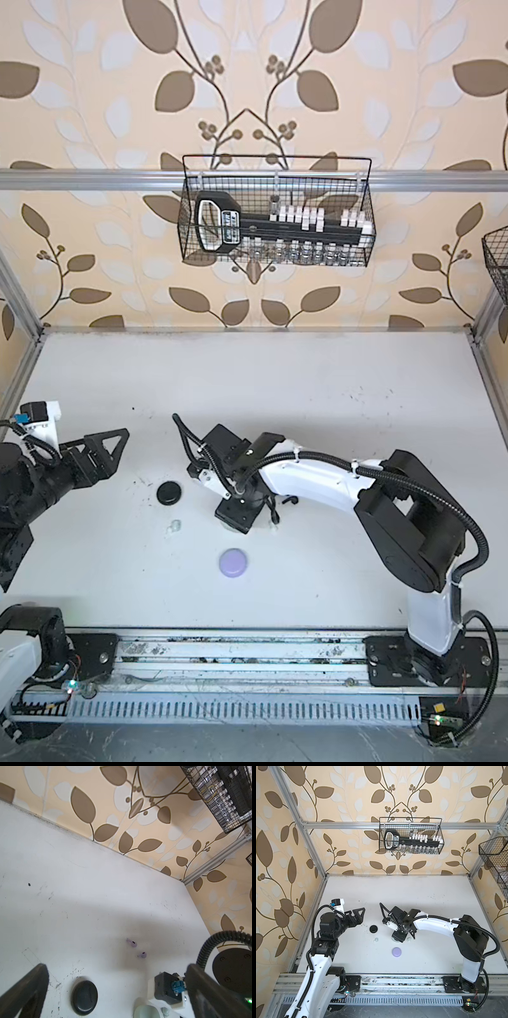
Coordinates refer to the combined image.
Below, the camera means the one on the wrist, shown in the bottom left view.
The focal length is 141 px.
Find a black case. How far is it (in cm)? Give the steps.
Pixel: (84, 997)
Opposite edges: (71, 996), (97, 999)
Size in the image = √((97 − 71)² + (999 − 996)²) = 26 px
Actual size ≈ 4.7 cm
Distance = focal length × actual size / size in the image = 141 × 4.7 / 26 = 25.5 cm
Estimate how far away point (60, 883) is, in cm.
36.5
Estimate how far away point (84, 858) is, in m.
0.474
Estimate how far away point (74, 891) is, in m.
0.377
